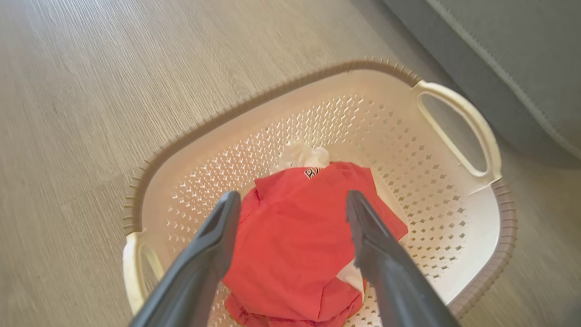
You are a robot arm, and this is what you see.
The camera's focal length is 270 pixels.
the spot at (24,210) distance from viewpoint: 0.35 m
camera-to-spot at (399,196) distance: 0.35 m
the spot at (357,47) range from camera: 0.47 m
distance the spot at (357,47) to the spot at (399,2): 0.10 m
